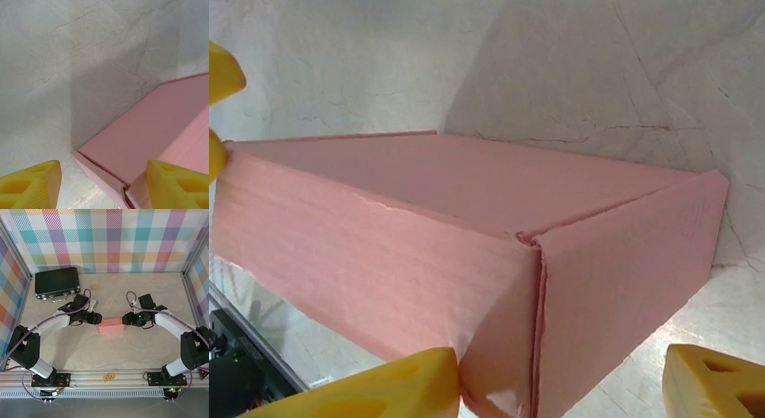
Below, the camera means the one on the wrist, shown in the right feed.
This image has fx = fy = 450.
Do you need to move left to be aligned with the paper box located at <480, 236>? Yes.
